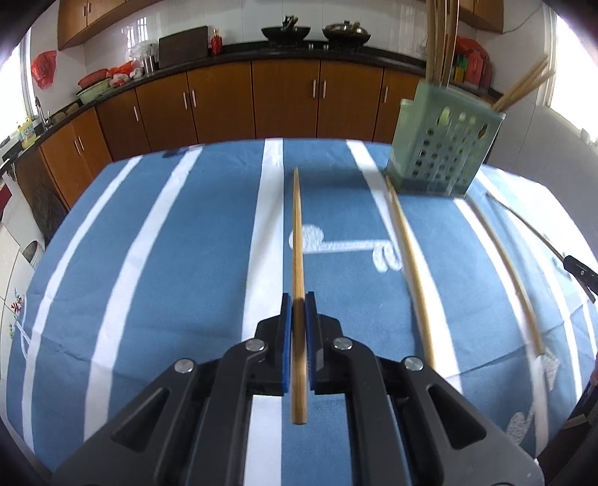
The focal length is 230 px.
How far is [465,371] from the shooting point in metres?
0.12

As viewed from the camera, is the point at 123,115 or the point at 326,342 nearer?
the point at 326,342

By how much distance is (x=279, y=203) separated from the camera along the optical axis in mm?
242

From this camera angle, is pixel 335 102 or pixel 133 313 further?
pixel 335 102

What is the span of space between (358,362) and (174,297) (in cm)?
15.5

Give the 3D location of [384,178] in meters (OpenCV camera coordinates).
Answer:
(0.116, -0.087, 0.284)

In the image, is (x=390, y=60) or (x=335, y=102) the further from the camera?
(x=390, y=60)

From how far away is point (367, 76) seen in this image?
1.03 m

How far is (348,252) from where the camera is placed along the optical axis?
7.87 inches

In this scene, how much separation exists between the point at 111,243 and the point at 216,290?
0.512 feet

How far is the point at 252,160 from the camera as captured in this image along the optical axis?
0.994 ft

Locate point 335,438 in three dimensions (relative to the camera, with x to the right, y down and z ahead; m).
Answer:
(0.022, 0.119, 0.101)

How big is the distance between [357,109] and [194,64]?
1010mm

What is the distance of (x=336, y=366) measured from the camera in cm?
6.8

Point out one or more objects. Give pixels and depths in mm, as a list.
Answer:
- holder (445, 150): 213 mm
- chopstick (297, 239): 159 mm

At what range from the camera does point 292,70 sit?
3.285 ft

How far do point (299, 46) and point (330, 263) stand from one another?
59.63 inches

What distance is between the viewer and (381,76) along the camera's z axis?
102.1cm
